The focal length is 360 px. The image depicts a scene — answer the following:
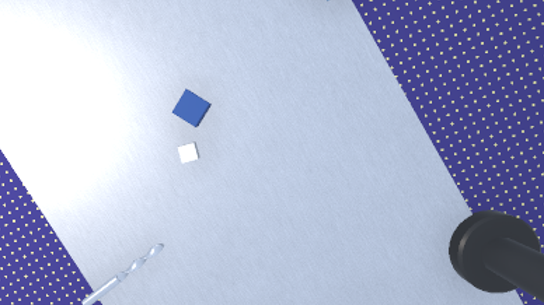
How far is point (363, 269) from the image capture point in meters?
0.439

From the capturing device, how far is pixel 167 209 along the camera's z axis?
1.340 feet

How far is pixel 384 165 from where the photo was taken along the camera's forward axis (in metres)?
0.430

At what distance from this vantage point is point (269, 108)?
0.410m

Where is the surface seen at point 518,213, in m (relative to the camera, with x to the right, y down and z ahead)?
(0.276, 0.070, 0.454)

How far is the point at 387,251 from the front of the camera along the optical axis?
0.440 metres

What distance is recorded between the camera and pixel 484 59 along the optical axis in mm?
432

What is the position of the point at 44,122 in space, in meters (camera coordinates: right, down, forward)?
(-0.263, -0.034, 0.384)

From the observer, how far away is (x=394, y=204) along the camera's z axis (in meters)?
0.436

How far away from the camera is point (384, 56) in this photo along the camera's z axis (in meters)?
0.421

